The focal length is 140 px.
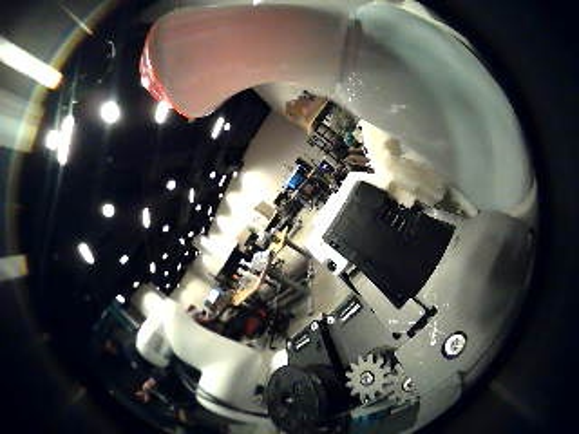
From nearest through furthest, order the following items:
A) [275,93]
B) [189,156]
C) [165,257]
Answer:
[275,93] < [189,156] < [165,257]

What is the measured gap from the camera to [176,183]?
3.277 meters

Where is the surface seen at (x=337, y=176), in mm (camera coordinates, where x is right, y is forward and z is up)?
(1180, 3112, 904)

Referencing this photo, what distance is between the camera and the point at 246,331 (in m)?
1.519

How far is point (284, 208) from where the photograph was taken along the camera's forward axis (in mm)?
5518

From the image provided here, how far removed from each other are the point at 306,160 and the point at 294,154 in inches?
22.53

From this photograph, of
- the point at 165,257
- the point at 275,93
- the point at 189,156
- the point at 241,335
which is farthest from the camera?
the point at 165,257

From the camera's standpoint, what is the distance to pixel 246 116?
4265mm

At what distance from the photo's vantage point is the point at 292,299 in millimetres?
2188

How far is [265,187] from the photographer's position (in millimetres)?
5853

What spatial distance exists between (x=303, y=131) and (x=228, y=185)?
417.4 centimetres

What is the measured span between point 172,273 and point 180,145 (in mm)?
6258

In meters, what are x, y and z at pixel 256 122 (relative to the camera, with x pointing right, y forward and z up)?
(-1.344, 4.979, 3.853)

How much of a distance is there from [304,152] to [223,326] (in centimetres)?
576.7

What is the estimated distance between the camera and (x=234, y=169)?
5.696 metres

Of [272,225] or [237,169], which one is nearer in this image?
[272,225]

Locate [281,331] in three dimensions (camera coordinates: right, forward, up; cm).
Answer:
(-10.6, 170.1, -183.1)

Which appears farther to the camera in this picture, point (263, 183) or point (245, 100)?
point (263, 183)

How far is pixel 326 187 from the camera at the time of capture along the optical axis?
407.0 centimetres

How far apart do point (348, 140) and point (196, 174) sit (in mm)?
4534

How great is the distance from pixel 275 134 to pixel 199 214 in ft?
15.615

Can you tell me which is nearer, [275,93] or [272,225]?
[275,93]

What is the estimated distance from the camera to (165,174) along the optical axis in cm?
272.5
